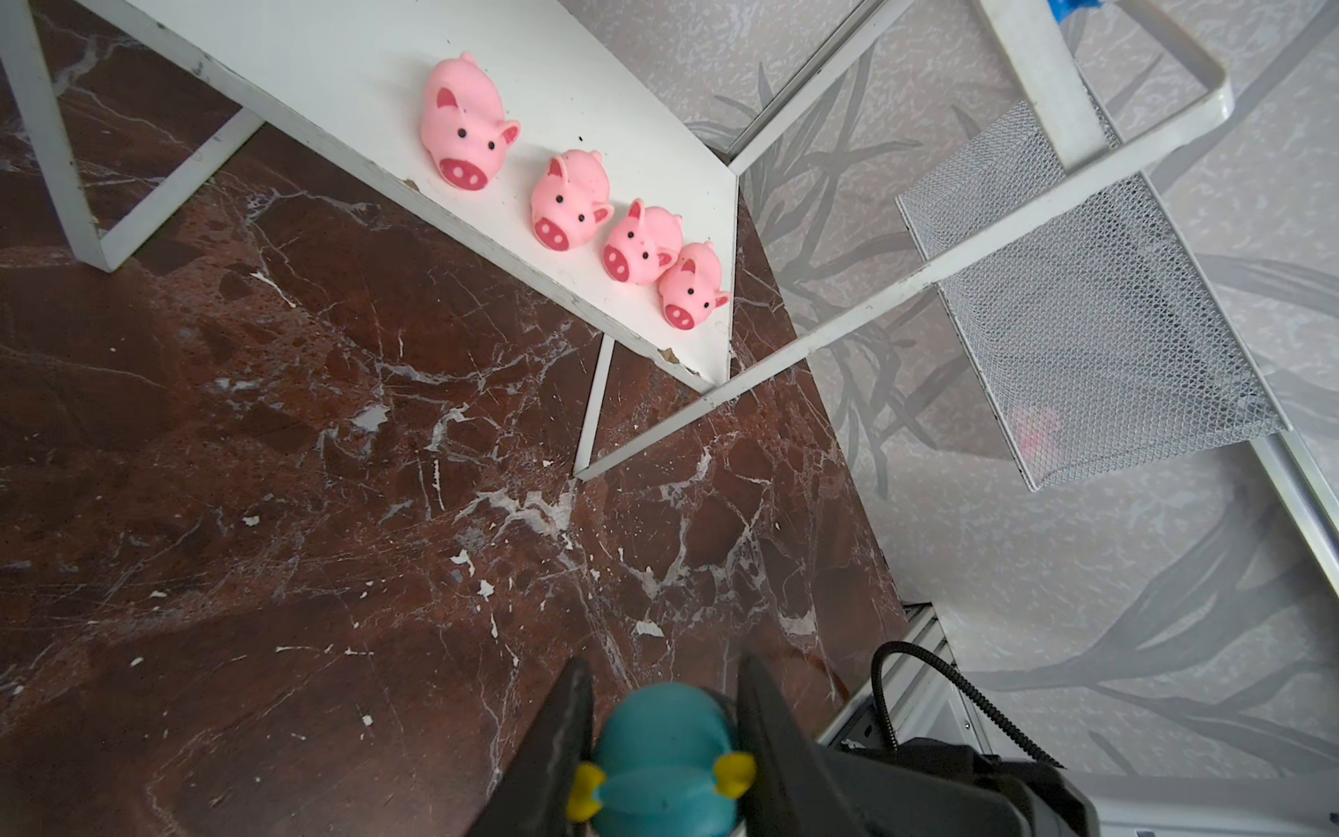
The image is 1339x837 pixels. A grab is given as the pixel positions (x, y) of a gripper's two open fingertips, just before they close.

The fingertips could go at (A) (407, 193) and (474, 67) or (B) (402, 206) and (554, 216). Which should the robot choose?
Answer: A

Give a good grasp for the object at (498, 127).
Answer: [[417, 68], [500, 202]]

